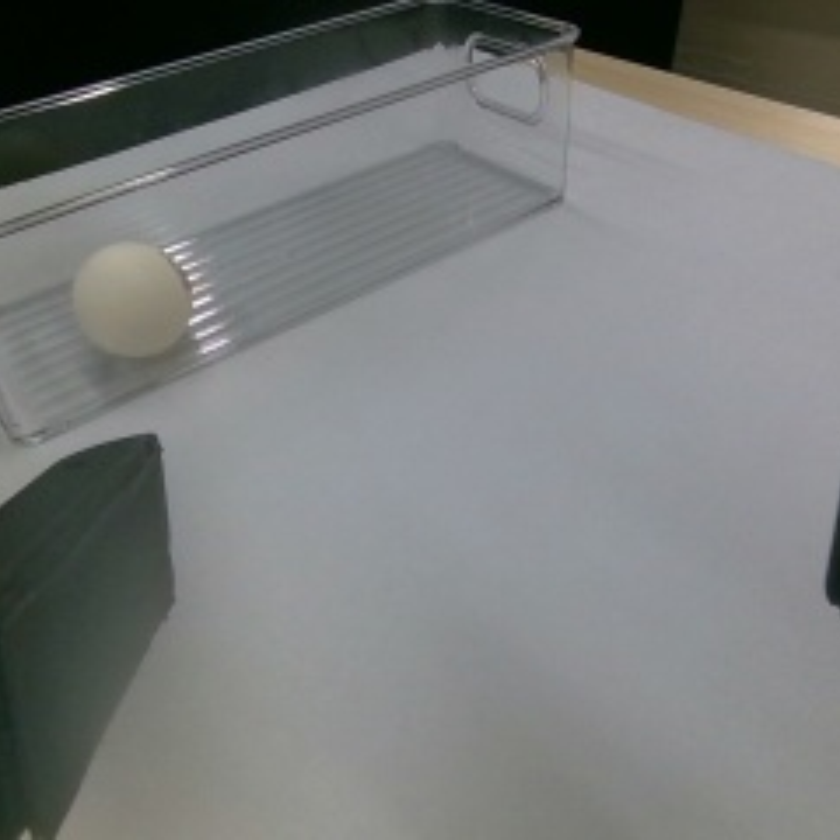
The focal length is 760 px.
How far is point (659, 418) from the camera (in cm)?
23.7
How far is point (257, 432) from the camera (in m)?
0.249
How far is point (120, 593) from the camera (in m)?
0.068
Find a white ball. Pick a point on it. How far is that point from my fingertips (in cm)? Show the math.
Where the fingertips would meet: pixel (489, 463), depth ≈ 11.2 cm
White ball: pixel (134, 299), depth ≈ 25.0 cm
Ahead = object depth - fingertip depth = 25.0 - 11.2 = 13.8 cm
Right of the fingertips ≈ -10.6 cm
Down from the fingertips ≈ -4.6 cm
Straight-line distance = √(ahead² + right² + down²) = √(13.8² + (-10.6)² + (-4.6)²) = 18.0 cm
